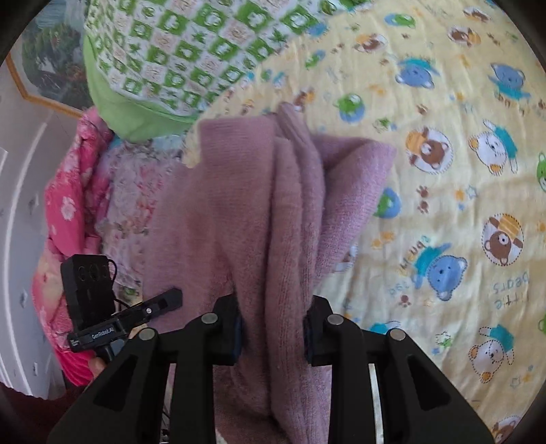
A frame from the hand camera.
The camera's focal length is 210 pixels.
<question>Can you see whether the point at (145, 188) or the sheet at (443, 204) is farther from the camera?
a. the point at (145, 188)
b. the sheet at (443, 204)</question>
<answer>a. the point at (145, 188)</answer>
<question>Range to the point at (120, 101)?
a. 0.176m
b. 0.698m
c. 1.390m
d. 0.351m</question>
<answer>d. 0.351m</answer>
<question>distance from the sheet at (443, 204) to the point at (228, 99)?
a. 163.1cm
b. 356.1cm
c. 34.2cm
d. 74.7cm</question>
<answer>c. 34.2cm</answer>
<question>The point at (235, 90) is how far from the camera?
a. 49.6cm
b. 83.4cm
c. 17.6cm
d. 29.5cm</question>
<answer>d. 29.5cm</answer>
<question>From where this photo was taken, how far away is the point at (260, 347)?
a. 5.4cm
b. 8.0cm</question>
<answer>b. 8.0cm</answer>
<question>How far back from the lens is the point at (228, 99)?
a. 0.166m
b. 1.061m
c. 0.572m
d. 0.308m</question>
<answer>d. 0.308m</answer>
